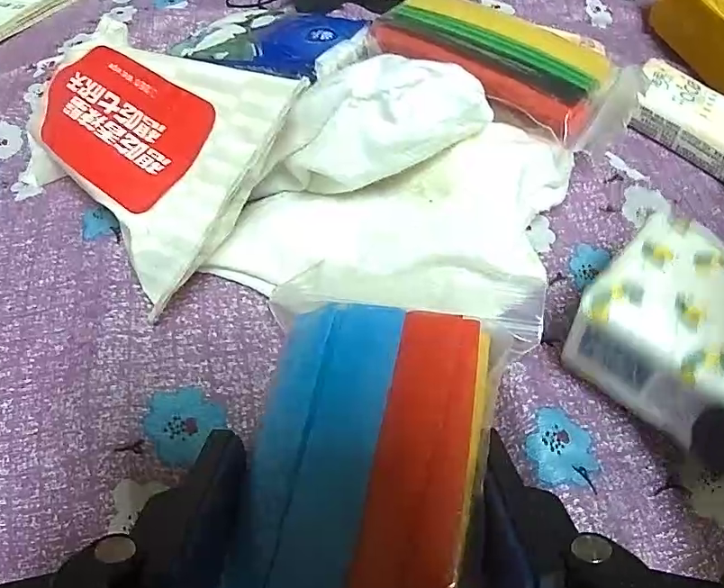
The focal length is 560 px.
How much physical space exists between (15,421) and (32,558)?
3.9 cm

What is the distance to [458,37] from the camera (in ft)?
0.585

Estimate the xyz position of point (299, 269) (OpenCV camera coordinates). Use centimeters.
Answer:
(-1.7, -0.7, 15.4)

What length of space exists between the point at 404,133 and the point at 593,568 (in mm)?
115

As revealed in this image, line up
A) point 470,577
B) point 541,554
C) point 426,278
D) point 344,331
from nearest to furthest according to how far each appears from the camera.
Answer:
1. point 541,554
2. point 470,577
3. point 344,331
4. point 426,278

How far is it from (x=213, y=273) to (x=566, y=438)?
0.106 m

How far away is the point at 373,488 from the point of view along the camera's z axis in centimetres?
9.9

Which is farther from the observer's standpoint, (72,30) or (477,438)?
(72,30)

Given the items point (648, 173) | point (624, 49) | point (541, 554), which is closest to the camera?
point (541, 554)

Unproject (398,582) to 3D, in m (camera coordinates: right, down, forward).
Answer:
(0.007, 0.050, 0.088)

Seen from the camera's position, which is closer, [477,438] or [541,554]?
[541,554]

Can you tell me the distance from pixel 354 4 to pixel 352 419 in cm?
24.3

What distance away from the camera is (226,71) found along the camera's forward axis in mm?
147

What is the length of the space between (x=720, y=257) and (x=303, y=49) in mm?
154

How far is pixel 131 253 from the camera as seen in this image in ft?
0.479

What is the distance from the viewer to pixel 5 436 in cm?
12.2

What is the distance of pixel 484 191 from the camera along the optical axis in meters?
0.151

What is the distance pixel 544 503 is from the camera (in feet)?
0.295

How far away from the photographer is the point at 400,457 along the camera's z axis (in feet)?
0.338

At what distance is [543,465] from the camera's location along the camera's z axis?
0.123m

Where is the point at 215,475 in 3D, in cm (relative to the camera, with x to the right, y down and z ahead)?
(-2.7, 3.3, 9.5)

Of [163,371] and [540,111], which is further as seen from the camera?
[540,111]

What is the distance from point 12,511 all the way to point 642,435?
0.531ft
